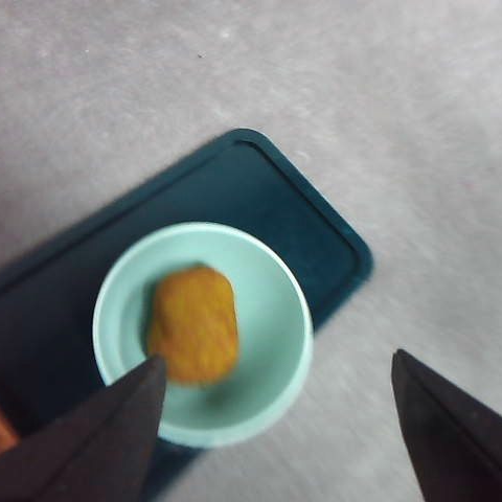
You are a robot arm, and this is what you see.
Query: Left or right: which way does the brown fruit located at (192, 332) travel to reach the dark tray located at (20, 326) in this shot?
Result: left
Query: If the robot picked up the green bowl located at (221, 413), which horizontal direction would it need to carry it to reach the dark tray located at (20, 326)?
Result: left
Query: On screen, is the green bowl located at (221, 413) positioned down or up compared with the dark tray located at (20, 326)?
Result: down
